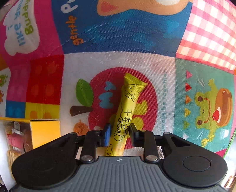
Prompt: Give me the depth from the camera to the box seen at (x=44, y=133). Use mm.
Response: roughly 123 millimeters

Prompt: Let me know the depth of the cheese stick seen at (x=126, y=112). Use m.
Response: roughly 0.135 meters

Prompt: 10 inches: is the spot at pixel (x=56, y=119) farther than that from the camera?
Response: no

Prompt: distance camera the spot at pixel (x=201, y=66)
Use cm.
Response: roughly 16.7 centimeters

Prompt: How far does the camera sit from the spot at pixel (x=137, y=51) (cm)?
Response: roughly 16.9 centimeters

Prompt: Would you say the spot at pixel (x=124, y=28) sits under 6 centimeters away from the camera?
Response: no

